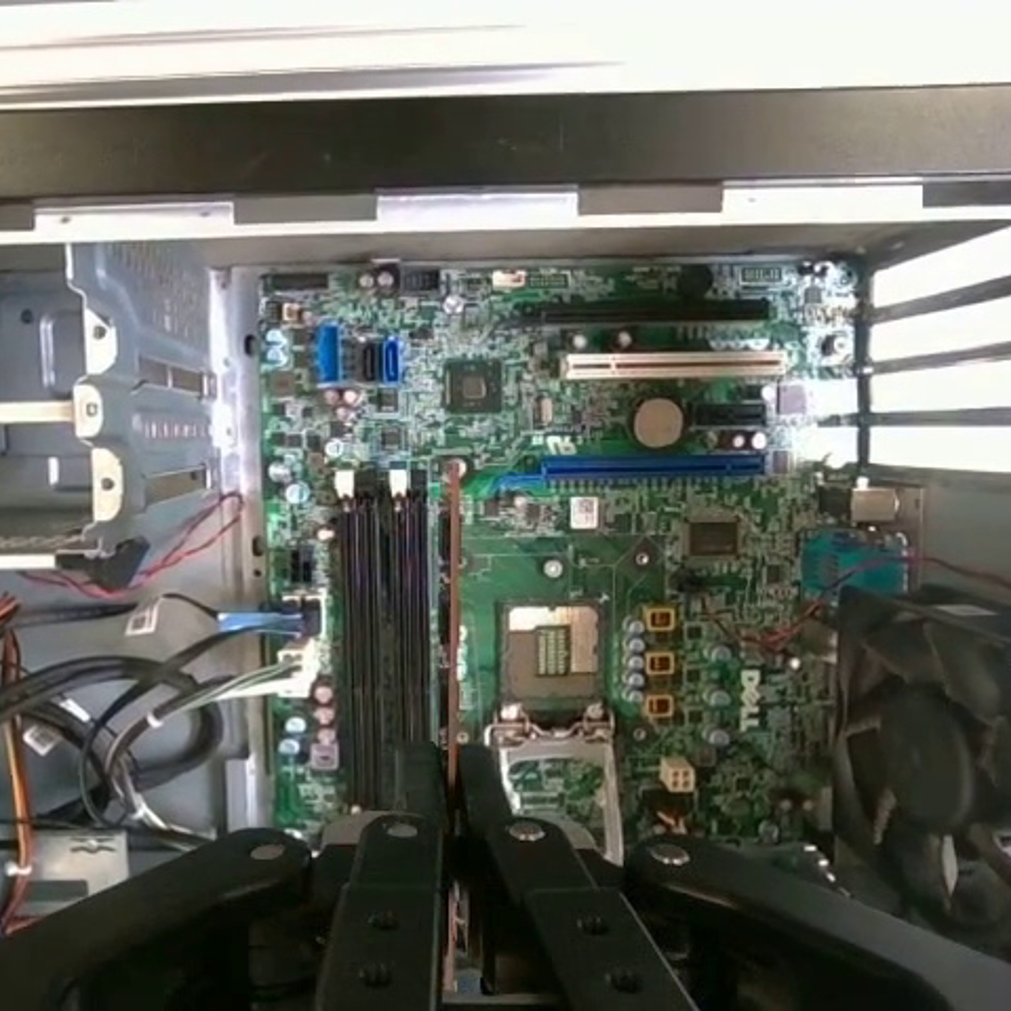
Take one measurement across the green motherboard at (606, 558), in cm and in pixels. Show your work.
True span: about 22.1 cm
Endpoints: (270, 558), (799, 558)
Span in pixels = 799 - 270 = 529 px
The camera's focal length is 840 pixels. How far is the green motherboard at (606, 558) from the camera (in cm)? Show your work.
Distance from the camera = focal length * true span / span in pixels = 840 * 22.1 / 529 = 35.1 cm
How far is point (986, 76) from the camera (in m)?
0.18
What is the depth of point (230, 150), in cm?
17.9
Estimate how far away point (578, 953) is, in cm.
8.2
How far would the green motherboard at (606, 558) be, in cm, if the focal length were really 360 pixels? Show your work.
Distance from the camera = focal length * true span / span in pixels = 360 * 22.1 / 529 = 15.0 cm
